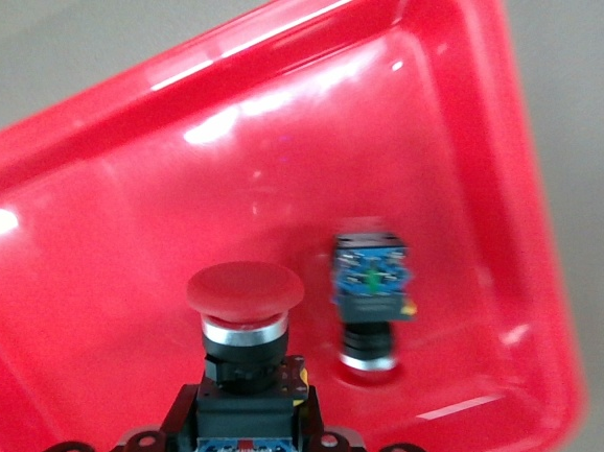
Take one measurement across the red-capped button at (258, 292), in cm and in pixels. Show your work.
True size ≈ 3.7 cm
Opposite edges: (187, 292), (303, 292)
Size in the image = 303 − 187 = 116 px
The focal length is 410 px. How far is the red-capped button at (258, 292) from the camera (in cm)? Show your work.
Depth = focal length × true size ÷ size in the image = 410 × 3.7 ÷ 116 = 13.1 cm
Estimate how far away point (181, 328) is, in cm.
23.8
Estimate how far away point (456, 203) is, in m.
0.210
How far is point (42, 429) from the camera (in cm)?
26.0
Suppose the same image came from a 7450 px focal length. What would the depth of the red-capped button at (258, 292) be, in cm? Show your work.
Depth = focal length × true size ÷ size in the image = 7450 × 3.7 ÷ 116 = 237.6 cm
